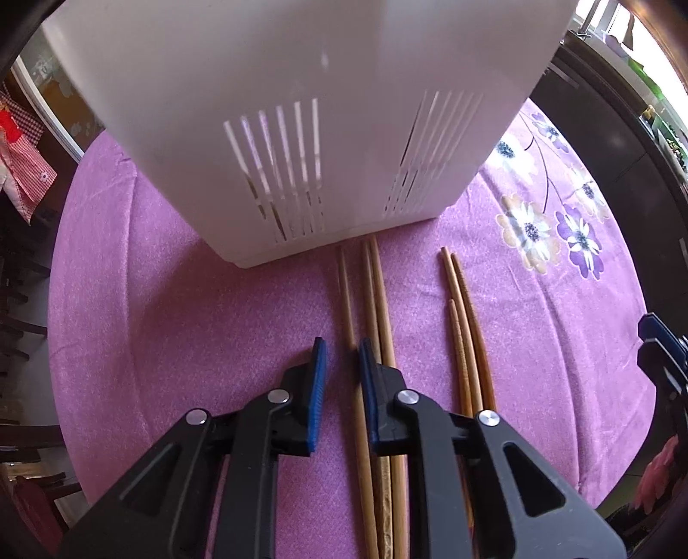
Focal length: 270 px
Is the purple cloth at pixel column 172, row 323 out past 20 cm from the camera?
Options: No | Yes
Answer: No
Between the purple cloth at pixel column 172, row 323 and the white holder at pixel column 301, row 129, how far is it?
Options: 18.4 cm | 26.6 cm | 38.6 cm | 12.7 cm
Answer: 12.7 cm
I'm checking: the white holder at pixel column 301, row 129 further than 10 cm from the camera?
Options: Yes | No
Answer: No
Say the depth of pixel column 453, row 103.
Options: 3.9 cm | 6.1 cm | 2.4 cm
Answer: 6.1 cm
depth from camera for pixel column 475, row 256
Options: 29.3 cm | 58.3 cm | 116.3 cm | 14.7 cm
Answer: 14.7 cm
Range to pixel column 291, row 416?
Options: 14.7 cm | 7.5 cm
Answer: 7.5 cm
